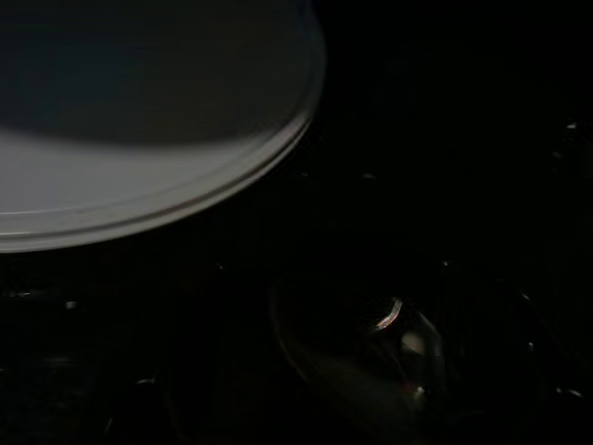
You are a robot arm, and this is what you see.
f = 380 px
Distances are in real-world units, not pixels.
I'm wondering how far pixel (176, 212) is from pixel (289, 116). Approx. 0.063 m.
I'm wondering how far pixel (223, 202) is from pixel (299, 111). Approx. 0.055 m.
I'm wondering how far pixel (107, 207) is from pixel (308, 108). Approx. 0.091 m.
Tell me the distance from the viewpoint to pixel (107, 207). Approx. 0.118 m.
